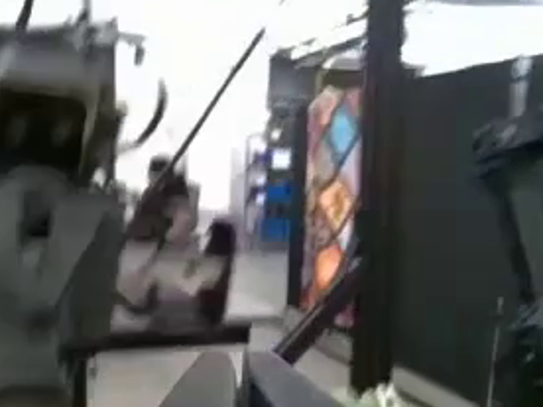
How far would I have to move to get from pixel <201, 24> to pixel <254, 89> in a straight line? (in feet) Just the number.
2.2
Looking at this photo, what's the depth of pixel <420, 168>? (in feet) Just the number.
11.9
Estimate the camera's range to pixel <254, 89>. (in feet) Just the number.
16.4
